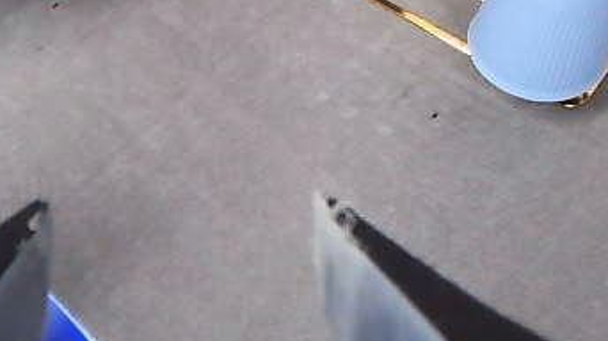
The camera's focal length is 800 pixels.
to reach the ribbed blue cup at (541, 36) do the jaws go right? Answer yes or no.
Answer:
Yes.
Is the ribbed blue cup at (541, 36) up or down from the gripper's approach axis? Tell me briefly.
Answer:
It's down.
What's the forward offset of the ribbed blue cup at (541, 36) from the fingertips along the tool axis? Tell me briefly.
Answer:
Roughly 31.7 centimeters ahead of the tips.
